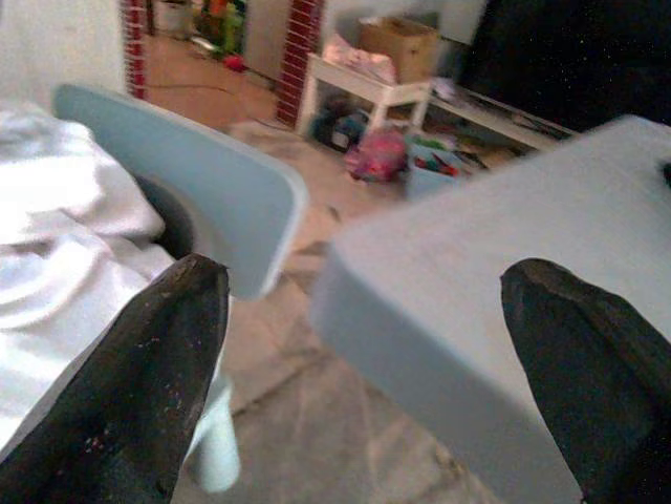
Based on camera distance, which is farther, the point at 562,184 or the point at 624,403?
the point at 562,184

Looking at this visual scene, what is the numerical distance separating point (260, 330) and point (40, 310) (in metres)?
0.817

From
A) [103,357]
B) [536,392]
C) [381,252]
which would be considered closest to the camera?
[103,357]

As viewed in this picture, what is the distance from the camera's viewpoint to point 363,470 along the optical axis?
83.0 centimetres

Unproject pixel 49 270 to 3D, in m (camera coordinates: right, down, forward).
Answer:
(-0.166, 0.014, 0.246)

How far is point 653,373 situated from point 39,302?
0.276 meters

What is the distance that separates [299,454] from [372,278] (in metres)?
0.781

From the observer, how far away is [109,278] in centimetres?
26.6

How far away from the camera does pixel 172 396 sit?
7.2cm

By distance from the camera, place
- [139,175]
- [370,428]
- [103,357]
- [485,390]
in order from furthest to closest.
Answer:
[370,428] > [139,175] > [485,390] > [103,357]

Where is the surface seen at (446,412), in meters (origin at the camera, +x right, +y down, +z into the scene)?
(0.037, 0.056, 0.145)

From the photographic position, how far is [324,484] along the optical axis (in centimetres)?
79.8

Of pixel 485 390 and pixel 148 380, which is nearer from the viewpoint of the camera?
pixel 148 380

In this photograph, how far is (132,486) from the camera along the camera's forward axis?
0.204 ft

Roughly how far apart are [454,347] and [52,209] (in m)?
0.229

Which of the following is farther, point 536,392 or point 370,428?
point 370,428

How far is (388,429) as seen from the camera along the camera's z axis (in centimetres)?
90.2

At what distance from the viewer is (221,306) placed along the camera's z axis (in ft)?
0.320

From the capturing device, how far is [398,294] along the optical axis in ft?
0.513

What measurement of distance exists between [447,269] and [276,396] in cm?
81.6

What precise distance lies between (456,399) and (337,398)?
0.841 meters

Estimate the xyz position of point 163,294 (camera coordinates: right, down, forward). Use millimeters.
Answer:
(-32, 9, 77)

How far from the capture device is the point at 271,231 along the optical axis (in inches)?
17.24
